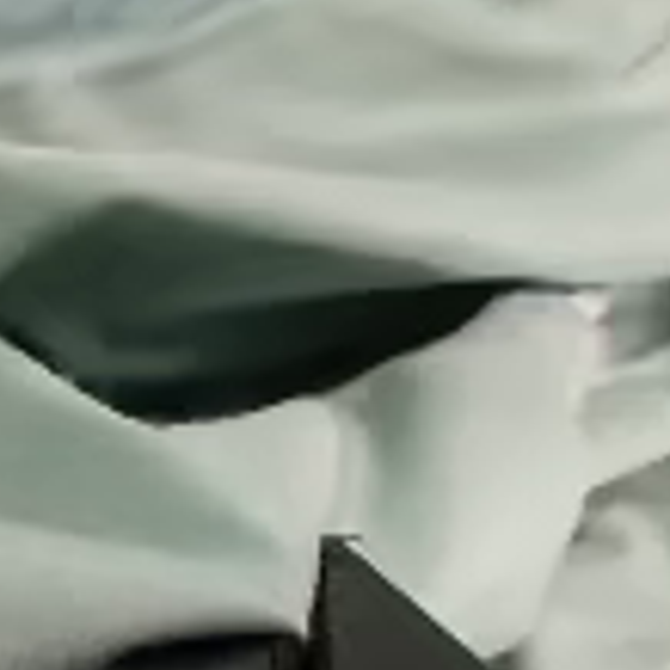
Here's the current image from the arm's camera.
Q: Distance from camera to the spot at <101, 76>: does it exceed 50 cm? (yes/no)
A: no
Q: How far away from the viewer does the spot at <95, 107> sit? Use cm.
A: 28.3 cm
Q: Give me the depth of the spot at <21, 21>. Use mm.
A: 276 mm
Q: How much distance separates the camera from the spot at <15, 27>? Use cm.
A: 27.5 cm
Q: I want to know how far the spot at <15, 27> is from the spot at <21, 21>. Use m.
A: 0.002 m
